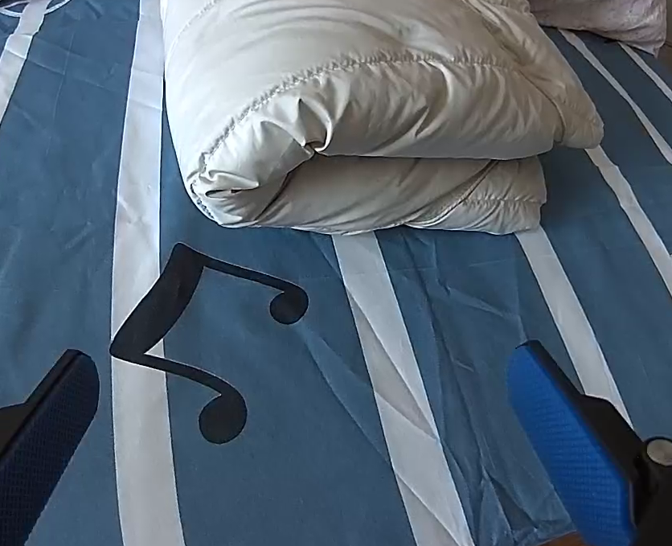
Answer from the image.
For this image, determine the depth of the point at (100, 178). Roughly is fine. About 30 centimeters
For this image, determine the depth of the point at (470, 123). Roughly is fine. About 24 centimeters
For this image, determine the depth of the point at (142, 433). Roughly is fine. About 22 centimeters
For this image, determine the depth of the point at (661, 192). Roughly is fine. About 41 centimeters
